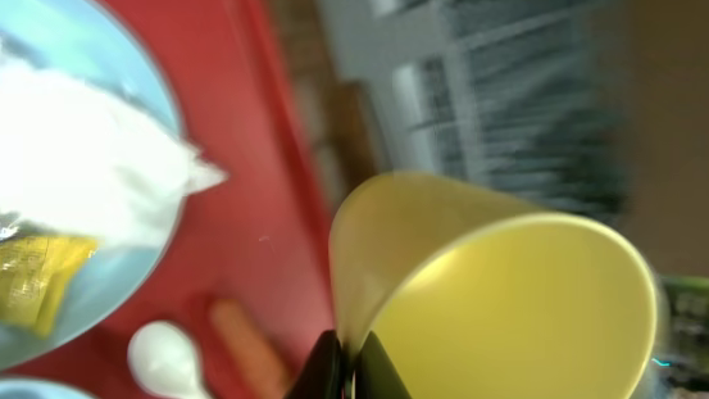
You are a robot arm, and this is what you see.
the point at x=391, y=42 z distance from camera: 12.0 in
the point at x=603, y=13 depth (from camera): 25.1 in
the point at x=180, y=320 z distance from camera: 10.1 in
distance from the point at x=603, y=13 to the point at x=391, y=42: 20.4 in
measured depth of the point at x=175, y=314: 10.0 in
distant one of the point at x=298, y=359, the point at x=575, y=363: the point at x=298, y=359
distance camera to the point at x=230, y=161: 11.0 in
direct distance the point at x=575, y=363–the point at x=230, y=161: 8.9 in
